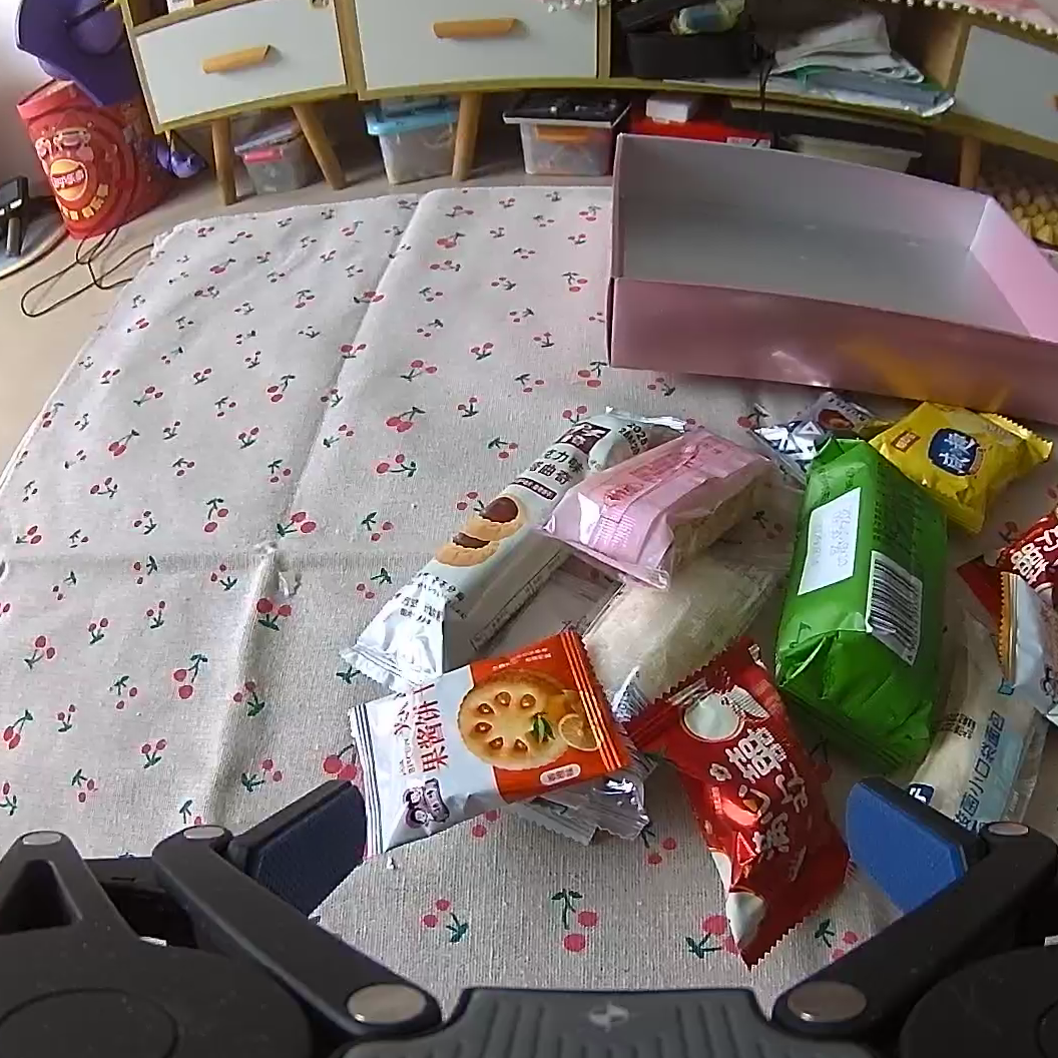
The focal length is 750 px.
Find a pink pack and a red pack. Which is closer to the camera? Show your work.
Pink pack: at (652, 512), depth ≈ 21.7 cm
Red pack: at (719, 728), depth ≈ 19.7 cm
Comparison: 19.7 < 21.7
Answer: red pack
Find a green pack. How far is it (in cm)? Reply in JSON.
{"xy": [864, 611], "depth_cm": 20.5}
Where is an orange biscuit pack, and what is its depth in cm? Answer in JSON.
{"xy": [508, 728], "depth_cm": 19.1}
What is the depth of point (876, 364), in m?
0.29
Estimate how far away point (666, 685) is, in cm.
20.4
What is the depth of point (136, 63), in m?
0.78
